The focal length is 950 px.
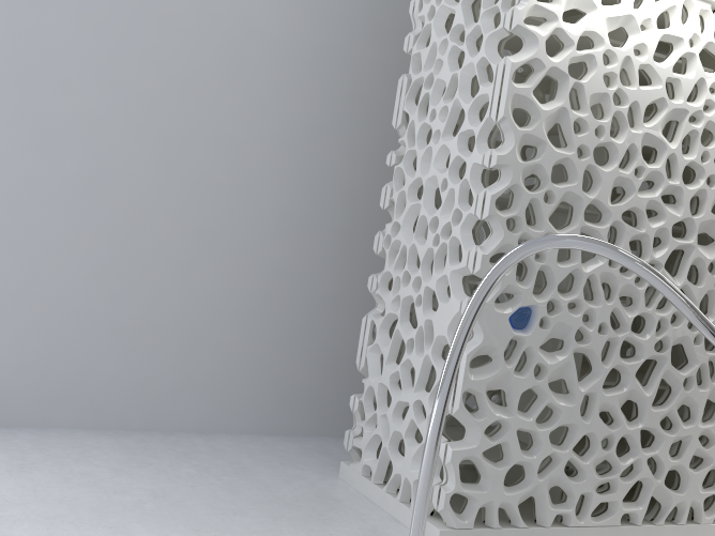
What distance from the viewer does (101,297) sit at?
625cm

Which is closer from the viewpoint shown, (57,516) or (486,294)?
(486,294)

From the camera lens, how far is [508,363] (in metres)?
4.92

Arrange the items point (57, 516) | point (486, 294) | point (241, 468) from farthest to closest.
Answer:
point (241, 468)
point (57, 516)
point (486, 294)

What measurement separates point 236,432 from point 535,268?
2.79 meters

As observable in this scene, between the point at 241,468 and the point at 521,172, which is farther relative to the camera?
the point at 241,468

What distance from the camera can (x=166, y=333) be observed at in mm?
6448

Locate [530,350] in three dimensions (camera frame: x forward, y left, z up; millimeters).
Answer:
(4957, -911, -434)

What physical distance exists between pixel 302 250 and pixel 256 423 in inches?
49.4

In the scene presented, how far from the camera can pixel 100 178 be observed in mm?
6172

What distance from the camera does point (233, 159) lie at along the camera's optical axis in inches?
257

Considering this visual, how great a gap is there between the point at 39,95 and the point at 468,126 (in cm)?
273

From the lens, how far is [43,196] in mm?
6042

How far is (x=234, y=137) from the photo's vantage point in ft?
21.3

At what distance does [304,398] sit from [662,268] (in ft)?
9.28

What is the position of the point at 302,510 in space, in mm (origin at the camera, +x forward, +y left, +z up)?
(5166, 293, -1306)

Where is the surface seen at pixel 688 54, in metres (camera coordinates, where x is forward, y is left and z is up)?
(5.21, -1.87, 1.21)

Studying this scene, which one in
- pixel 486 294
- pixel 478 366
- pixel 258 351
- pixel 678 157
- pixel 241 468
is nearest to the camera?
pixel 486 294

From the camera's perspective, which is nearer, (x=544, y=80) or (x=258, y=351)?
(x=544, y=80)

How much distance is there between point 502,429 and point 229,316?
7.84ft

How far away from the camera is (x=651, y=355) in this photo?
5.29 m

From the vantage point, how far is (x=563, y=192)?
4.92m

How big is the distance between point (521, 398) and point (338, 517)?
1.44 meters
